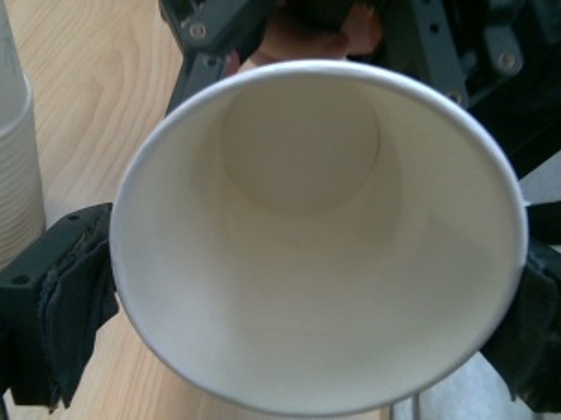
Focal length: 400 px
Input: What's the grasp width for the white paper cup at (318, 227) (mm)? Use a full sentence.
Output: The estimated width of the white paper cup at (318, 227) is 74 mm.
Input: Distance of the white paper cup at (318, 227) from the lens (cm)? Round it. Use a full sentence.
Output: The estimated depth of the white paper cup at (318, 227) from the camera is 13 cm.
